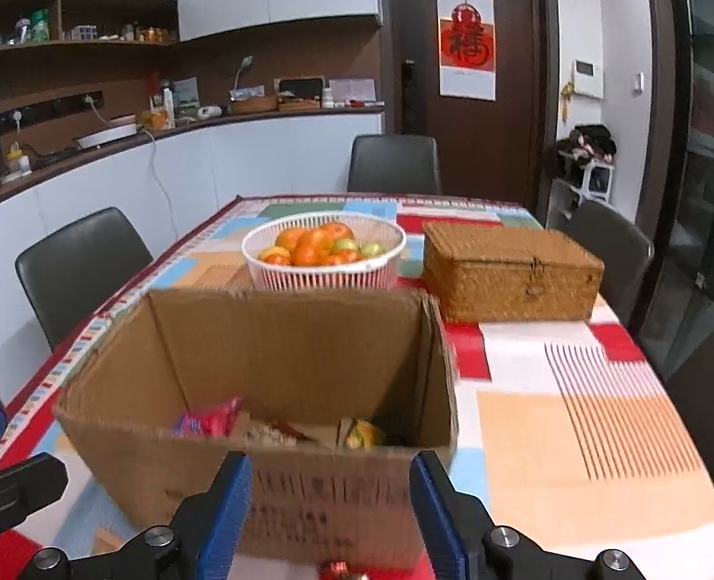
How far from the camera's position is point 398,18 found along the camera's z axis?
1924 mm

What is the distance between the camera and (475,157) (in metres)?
2.281

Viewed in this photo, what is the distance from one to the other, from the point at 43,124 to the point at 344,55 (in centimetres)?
152.4

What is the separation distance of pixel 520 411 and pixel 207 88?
93.75 inches

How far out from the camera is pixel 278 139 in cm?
190.0

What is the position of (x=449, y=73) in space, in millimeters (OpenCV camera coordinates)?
(551, -1291, 2066)

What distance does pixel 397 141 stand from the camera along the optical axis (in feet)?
5.460

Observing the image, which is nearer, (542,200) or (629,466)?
(629,466)

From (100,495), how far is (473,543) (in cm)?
36.3

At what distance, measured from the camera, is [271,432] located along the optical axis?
12.80 inches

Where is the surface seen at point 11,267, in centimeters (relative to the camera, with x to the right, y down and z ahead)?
(-93.6, -11.1, 79.1)

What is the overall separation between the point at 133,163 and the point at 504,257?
4.633ft

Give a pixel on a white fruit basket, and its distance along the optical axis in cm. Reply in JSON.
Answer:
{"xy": [321, 272], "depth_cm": 51.1}

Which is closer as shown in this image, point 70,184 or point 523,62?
point 70,184

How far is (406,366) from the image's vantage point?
315 millimetres

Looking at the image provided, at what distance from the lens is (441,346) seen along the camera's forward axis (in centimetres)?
23.4

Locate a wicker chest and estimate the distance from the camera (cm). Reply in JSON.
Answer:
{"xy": [508, 279], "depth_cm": 50.5}

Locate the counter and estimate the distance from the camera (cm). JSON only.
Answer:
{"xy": [282, 117], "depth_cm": 185.0}

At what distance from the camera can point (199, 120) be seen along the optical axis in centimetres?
186.4
